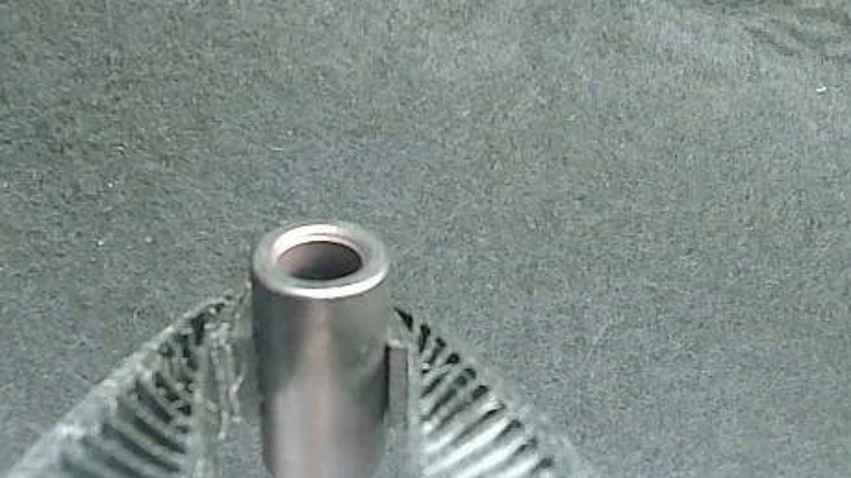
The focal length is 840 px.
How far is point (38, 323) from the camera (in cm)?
16.5
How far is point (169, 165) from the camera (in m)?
0.173
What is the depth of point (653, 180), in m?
0.206
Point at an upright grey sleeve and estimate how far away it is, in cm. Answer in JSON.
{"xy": [319, 371], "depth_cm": 11.3}
